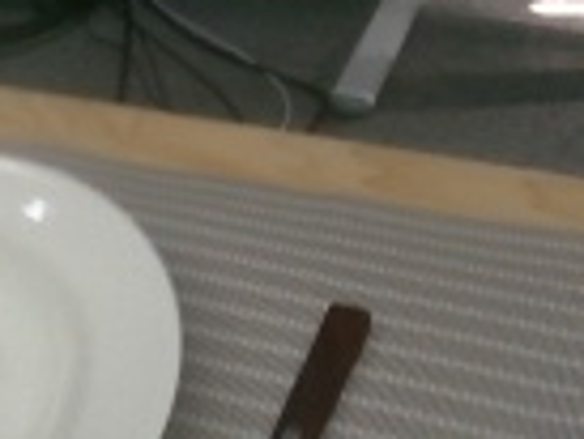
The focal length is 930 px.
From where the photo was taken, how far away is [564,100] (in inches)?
59.92

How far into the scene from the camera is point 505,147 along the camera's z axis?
4.733 feet

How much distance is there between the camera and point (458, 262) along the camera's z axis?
14.32 inches

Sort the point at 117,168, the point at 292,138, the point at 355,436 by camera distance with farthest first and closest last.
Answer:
the point at 292,138, the point at 117,168, the point at 355,436

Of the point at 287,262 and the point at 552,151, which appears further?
the point at 552,151

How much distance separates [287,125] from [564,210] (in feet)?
3.56

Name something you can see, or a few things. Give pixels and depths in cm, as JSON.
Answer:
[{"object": "plate", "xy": [44, 313], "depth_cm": 31.5}]

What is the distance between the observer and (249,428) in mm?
302

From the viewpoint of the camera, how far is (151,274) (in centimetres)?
30.6

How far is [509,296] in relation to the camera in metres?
0.35

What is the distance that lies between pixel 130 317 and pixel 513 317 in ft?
0.46

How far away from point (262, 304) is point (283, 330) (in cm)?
1.5

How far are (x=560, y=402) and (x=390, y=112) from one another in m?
1.22

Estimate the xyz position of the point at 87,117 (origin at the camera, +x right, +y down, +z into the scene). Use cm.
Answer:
(-10.3, -5.1, 46.9)

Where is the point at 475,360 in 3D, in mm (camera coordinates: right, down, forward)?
(64, 50, 324)

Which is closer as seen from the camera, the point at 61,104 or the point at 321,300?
the point at 321,300

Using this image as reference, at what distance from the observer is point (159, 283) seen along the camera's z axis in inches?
11.96

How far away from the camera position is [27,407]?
11.62 inches
